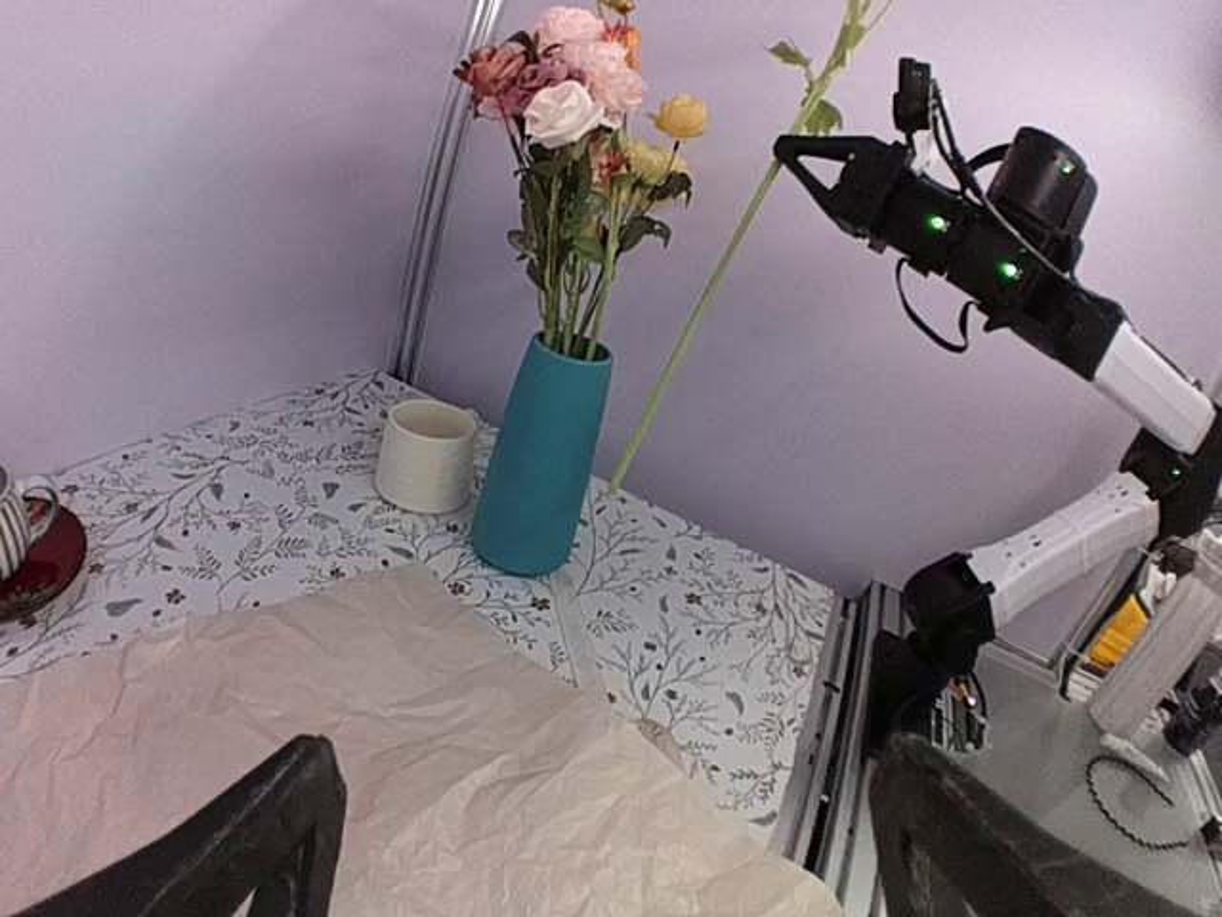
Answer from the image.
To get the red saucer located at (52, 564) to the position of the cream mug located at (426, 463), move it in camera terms 10.4 in to the right, 3.1 in up and 9.1 in forward.
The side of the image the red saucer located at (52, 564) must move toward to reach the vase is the right.
